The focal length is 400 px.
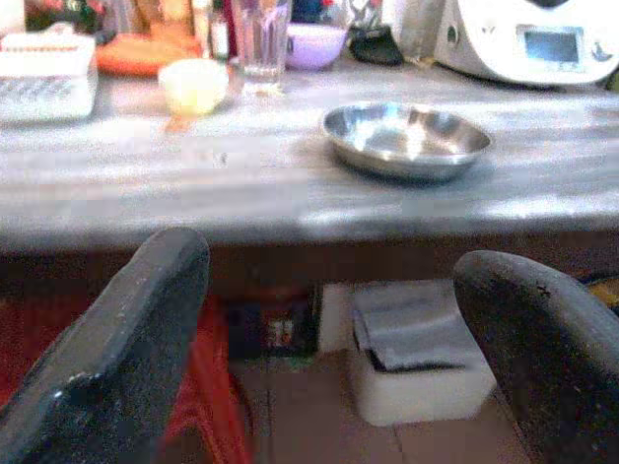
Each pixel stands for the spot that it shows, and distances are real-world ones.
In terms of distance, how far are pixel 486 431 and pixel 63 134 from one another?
980mm

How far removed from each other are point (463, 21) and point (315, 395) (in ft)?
2.695

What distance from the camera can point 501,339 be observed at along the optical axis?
0.083 metres

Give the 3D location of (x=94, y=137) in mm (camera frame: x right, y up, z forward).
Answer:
(-203, 89, 378)

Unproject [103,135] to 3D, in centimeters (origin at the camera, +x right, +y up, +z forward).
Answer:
(-19.8, 9.3, 38.4)

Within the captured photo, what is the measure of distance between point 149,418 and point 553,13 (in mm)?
811

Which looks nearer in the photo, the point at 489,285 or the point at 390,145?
the point at 489,285

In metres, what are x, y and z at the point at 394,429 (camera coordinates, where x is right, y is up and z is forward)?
(0.191, -0.440, 0.890)

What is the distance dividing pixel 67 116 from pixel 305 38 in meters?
0.389

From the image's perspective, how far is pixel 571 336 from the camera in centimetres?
6.4

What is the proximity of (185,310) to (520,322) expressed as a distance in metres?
0.067

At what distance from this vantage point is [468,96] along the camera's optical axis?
587 mm

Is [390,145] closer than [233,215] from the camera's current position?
No

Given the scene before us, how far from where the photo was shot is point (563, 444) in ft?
0.216

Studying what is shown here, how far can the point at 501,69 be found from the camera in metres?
0.627

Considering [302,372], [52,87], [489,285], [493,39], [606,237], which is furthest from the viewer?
[302,372]

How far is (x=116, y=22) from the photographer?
2.290 feet

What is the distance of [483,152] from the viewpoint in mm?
316

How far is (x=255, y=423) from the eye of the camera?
2.904ft

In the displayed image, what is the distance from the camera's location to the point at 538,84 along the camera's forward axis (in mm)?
645

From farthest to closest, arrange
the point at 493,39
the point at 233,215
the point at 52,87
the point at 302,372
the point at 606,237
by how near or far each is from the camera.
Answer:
the point at 302,372 → the point at 493,39 → the point at 52,87 → the point at 606,237 → the point at 233,215

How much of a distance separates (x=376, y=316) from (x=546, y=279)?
75.5 centimetres

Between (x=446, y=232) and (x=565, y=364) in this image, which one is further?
(x=446, y=232)
